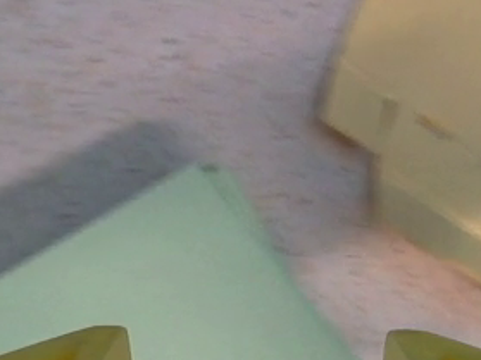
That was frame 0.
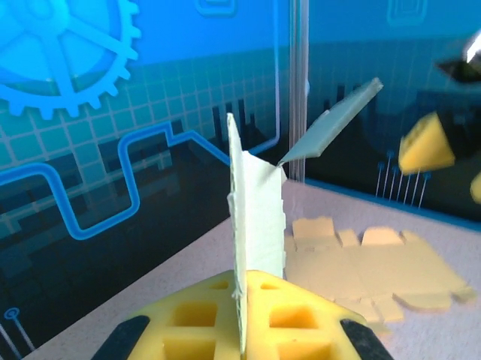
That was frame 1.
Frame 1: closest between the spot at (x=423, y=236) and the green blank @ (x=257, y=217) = green blank @ (x=257, y=217)
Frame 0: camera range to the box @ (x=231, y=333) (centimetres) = 23.7
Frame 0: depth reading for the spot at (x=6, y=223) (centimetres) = 24.7
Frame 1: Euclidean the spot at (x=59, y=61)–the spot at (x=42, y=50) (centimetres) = 2.3
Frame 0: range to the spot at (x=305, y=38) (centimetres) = 34.0
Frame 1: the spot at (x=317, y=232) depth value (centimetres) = 68.3
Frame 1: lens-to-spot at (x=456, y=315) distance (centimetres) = 47.3
